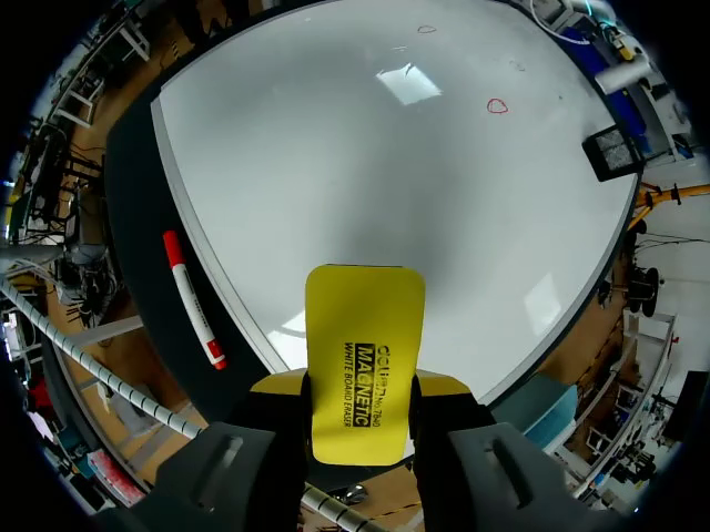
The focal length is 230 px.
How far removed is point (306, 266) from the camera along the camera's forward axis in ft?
0.602

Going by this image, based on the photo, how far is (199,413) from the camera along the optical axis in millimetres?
188

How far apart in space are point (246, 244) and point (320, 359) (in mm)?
136

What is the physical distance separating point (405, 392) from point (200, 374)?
22.0 cm

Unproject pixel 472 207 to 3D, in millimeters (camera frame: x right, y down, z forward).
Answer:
(101, -58, 191)

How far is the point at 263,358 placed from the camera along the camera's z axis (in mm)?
184

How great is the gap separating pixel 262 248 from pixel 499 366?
0.257 metres

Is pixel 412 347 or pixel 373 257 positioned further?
pixel 373 257

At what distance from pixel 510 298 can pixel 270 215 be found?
236 millimetres

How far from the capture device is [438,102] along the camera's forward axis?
0.186 m

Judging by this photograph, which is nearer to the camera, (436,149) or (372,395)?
(372,395)

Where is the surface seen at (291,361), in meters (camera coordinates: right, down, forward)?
(-0.060, 0.078, 0.185)

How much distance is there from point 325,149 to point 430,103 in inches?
4.77

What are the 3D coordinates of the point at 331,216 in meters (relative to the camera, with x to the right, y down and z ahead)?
(-0.024, -0.044, 0.183)

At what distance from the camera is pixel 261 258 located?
0.181m

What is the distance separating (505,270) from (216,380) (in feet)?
1.010

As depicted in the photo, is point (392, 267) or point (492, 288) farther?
point (492, 288)

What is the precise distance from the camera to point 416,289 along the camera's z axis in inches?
3.43

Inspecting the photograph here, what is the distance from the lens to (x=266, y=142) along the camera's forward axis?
0.178 meters

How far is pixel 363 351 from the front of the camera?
0.086m

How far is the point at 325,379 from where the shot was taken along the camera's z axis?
0.086 meters
